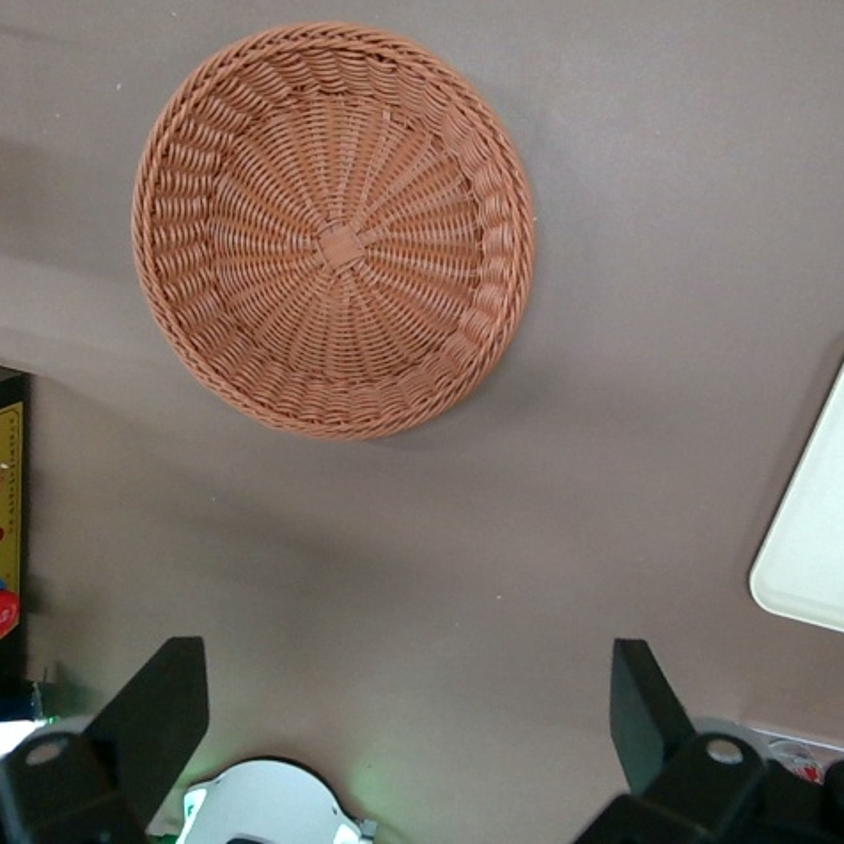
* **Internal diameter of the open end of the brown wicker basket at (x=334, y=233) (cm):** 27.4
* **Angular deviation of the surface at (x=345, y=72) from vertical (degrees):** 33
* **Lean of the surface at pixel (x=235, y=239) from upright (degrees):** 87
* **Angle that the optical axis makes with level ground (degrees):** 72
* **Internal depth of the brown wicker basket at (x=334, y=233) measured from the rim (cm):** 4.3
